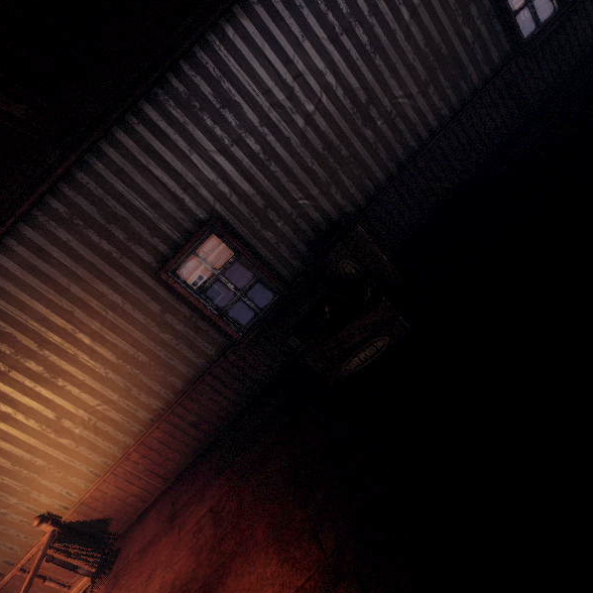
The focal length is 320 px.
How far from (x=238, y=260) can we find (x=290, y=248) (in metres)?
11.2

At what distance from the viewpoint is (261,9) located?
3.74m

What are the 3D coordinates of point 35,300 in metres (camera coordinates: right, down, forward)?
(-3.21, 0.05, 3.85)

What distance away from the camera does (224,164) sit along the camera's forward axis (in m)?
4.05

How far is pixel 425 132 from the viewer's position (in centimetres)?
468

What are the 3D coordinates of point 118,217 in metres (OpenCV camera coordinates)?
(-2.19, -0.97, 3.87)

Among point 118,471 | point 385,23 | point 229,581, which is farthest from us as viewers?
point 118,471

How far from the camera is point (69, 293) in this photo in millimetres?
3930

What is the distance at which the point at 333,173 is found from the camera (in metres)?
4.46

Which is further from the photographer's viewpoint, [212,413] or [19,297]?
[212,413]

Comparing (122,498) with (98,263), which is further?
(122,498)

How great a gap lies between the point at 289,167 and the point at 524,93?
391 centimetres

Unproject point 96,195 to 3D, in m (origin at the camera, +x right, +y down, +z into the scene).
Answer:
(-2.39, -1.21, 3.75)

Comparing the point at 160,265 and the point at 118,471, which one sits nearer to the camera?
the point at 160,265

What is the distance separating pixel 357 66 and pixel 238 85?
1.62 m

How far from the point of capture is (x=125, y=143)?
12.1 feet

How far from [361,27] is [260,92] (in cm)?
159

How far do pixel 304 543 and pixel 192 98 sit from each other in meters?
4.77

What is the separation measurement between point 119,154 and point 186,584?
4768 mm

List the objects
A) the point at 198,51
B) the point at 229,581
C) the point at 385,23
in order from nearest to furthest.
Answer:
the point at 229,581 → the point at 198,51 → the point at 385,23

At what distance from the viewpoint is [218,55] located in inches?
147

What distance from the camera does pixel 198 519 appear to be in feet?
12.6

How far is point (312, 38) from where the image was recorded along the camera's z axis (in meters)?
3.97
